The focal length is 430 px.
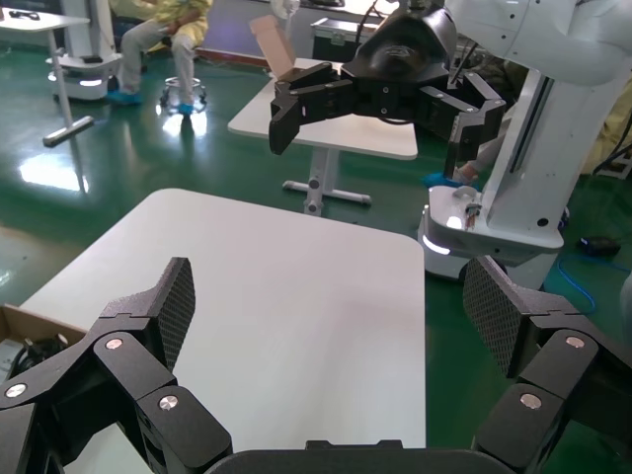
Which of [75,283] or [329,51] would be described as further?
[329,51]

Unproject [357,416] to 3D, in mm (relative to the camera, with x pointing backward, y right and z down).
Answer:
(-526, 51, 220)

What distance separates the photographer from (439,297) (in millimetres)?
1780

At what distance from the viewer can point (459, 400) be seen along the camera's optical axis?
1371 millimetres

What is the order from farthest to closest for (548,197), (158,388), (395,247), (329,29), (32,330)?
(329,29) → (548,197) → (395,247) → (32,330) → (158,388)

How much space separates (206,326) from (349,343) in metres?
0.208

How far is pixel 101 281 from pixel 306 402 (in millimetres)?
377

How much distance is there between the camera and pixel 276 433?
49.2cm

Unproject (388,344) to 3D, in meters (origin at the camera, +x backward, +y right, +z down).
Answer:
(-0.633, 0.106, 0.157)

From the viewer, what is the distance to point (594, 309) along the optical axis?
5.867ft

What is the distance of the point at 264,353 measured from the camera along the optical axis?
0.588m

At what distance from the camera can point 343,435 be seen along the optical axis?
501 mm

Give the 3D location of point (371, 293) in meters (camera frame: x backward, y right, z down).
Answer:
(-0.722, 0.092, 0.095)

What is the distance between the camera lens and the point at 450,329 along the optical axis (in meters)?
1.635

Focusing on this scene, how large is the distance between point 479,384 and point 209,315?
3.677 ft

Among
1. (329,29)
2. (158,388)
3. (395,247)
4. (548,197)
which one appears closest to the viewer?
(158,388)

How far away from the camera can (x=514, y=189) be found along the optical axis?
1576mm

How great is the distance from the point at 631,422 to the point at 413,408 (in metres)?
0.482

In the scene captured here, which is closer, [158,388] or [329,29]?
[158,388]

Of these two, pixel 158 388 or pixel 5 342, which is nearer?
pixel 158 388

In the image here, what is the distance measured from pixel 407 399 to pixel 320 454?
0.528 metres

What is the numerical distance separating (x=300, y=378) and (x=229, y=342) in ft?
0.374

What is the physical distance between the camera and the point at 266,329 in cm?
62.6
